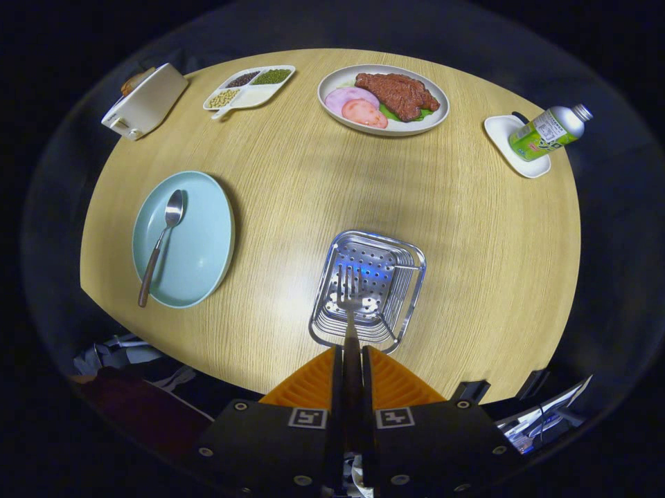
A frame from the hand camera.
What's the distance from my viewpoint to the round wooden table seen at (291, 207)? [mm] 278
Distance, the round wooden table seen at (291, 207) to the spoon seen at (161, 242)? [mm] 217
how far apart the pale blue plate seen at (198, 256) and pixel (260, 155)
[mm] 182
